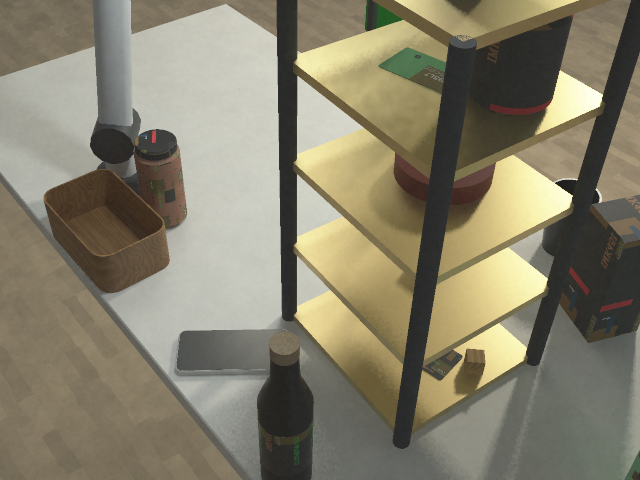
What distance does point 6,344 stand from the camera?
7.392 feet

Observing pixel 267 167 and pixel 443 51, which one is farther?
pixel 267 167

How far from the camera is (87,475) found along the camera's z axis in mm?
1953

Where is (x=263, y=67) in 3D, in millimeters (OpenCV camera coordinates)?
(-114, -349, 1617)

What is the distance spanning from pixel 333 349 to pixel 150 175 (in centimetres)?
37.6

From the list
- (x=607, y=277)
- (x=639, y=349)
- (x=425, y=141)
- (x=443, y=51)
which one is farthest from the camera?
(x=639, y=349)

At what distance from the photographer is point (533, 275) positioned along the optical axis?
98.4 cm

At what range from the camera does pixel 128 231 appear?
1.237 meters

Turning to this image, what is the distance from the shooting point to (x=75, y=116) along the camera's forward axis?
1473 millimetres

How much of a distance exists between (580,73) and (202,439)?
232.5 centimetres

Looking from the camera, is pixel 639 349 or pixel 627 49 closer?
pixel 627 49

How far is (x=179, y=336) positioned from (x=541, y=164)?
2.149 meters

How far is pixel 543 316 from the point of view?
0.999m

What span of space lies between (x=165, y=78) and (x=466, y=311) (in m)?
0.894

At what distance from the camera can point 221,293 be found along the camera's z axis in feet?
3.765

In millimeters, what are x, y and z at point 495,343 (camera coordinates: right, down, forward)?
(235, 139, 1073)

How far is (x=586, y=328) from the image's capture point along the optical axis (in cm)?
108.7
